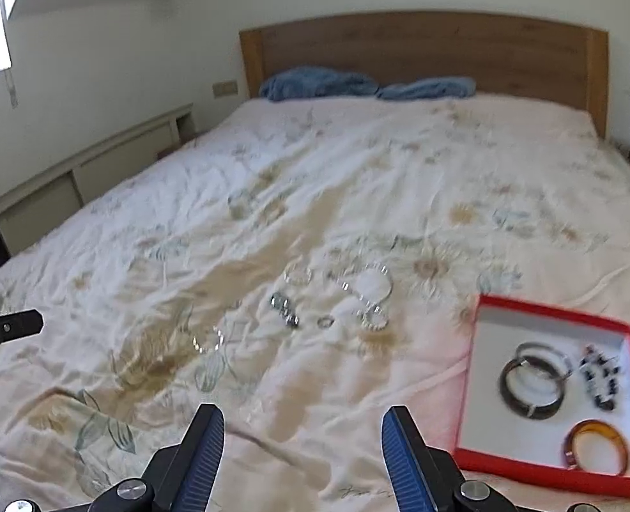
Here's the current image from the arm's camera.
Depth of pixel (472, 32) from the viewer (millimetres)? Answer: 1534 millimetres
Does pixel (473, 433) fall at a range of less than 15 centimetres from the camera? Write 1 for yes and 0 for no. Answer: 0
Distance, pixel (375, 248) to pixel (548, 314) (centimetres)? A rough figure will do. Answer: 28 centimetres
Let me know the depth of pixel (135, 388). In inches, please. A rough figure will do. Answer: 16 inches
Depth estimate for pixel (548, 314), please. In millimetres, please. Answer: 397 millimetres
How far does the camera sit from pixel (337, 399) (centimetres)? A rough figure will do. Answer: 38 centimetres
